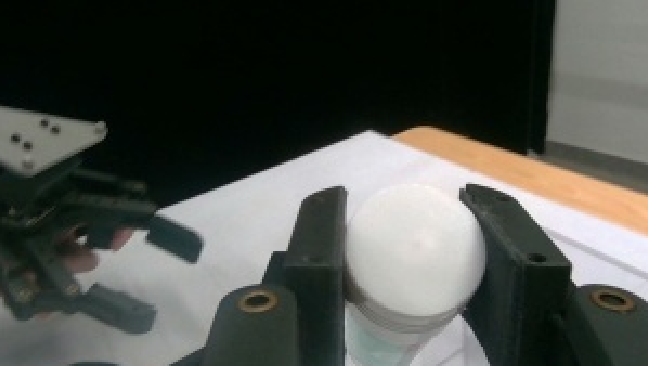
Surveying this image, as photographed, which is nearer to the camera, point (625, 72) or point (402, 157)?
point (402, 157)

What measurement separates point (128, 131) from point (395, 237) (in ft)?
3.02

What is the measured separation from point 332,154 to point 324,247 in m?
0.56

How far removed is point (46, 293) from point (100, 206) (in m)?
0.07

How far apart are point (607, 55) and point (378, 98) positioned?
891 millimetres

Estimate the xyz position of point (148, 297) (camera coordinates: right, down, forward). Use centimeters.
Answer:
(-15.1, 10.0, 41.7)

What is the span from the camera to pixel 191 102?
0.98 metres

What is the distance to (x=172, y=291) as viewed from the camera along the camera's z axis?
420 millimetres

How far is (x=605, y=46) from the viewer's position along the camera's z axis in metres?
1.55

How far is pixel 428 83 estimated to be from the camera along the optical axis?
138.4 centimetres

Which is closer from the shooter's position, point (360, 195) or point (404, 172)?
point (360, 195)

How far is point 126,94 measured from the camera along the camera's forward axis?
900mm

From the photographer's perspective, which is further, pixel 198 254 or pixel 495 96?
pixel 495 96

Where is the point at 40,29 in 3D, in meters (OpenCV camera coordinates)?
(-0.451, -0.246, 0.798)

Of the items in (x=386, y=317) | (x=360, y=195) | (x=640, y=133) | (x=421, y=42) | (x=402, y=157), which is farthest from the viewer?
(x=640, y=133)

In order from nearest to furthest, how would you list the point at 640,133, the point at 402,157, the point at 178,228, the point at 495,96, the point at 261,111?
the point at 178,228
the point at 402,157
the point at 261,111
the point at 495,96
the point at 640,133

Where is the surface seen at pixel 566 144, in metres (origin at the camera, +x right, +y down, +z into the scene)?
(0.969, -0.156, 1.805)

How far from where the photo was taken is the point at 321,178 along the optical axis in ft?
1.89

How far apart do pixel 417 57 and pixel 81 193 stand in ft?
3.76

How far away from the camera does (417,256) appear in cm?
8.6

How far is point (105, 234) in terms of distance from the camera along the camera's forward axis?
342 millimetres

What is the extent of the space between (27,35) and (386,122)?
2.763ft

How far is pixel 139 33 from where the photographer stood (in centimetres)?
88.5
